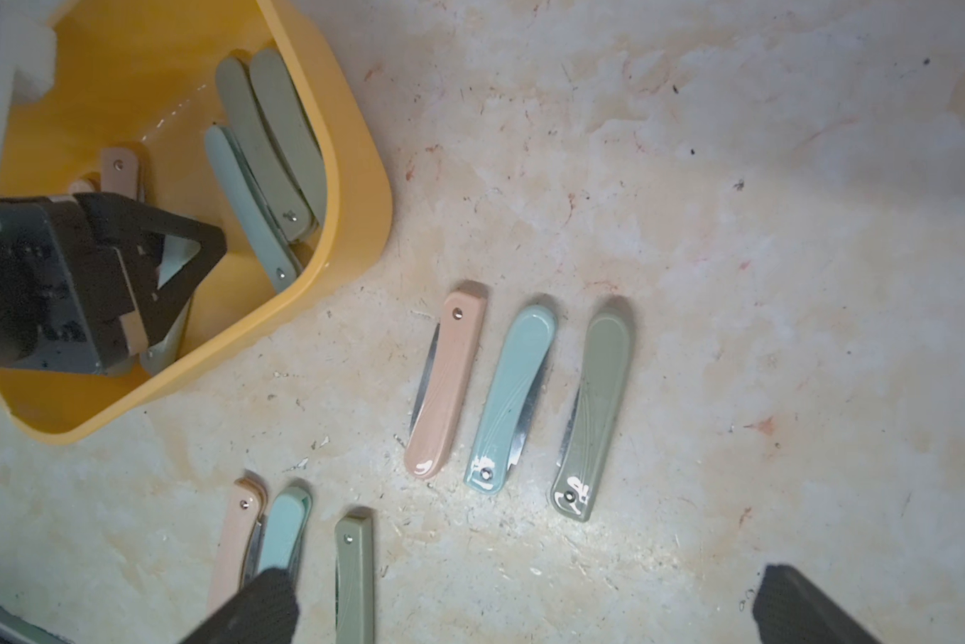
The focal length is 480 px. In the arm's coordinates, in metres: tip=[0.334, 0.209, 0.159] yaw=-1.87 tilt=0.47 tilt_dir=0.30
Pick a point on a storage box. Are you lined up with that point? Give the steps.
Storage box: at (353, 178)
Spot straight below the gripper: (612, 392)
Offset right in the picture ≈ -0.107 m
Offset up in the picture ≈ 0.090 m
Picture right, in the arm's axes = (cos(yaw), sin(yaw)) = (cos(-1.87), sin(-1.87)) = (-0.295, -0.956)
Picture up, in the arm's axes = (-sin(yaw), cos(yaw)) = (0.956, -0.295)
Move = offset right × picture right + offset up × picture up = -0.107 × (-0.295, -0.956) + 0.090 × (0.956, -0.295) = (0.118, 0.076) m
Target = tip + move = (0.334, 0.209) + (0.118, 0.076) = (0.452, 0.285) m
Distance to move = √(0.118² + 0.076²) = 0.140 m
Lined up (within 0.02 m)? 0.140 ≥ 0.02, so no
